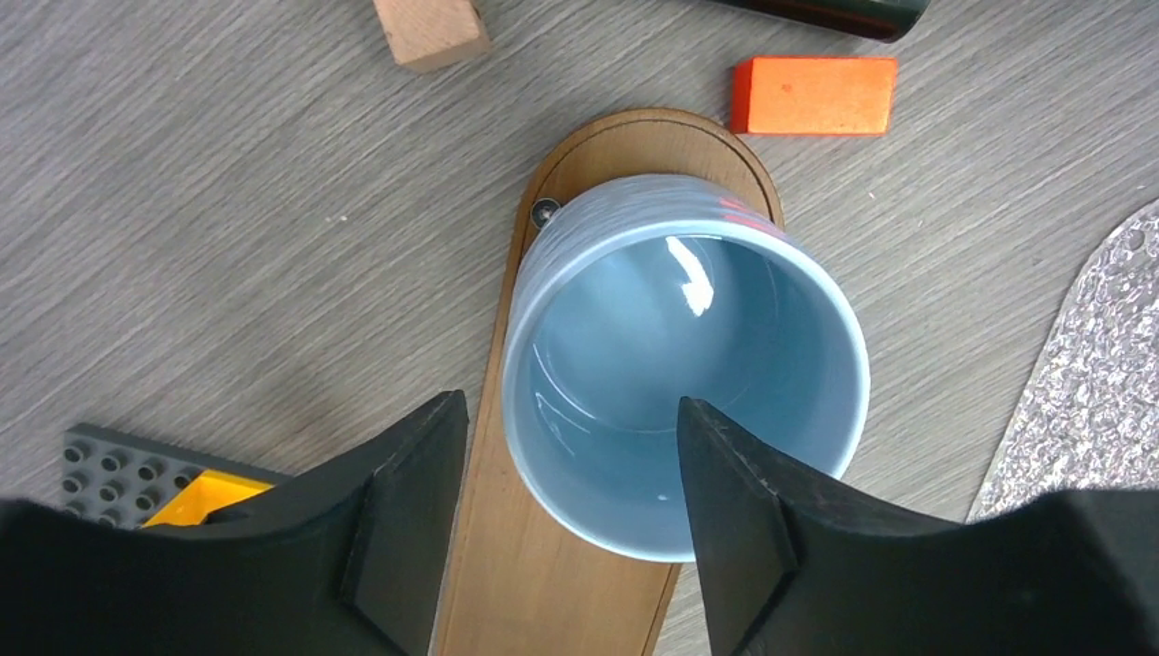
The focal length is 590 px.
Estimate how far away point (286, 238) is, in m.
0.243
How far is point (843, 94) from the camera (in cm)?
20.3
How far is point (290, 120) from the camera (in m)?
0.229
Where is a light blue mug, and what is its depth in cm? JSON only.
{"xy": [674, 306], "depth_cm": 22.3}
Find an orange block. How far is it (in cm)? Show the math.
Position in the image: (798, 94)
Edge pixels: (734, 96), (891, 96)
Size in pixels = 891 − 734 = 157 px
True size ≈ 5.3 cm
Distance = focal length × true size ÷ size in pixels = 590 × 5.3 ÷ 157 = 19.9 cm
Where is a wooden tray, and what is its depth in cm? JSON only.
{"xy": [544, 597], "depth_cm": 26.7}
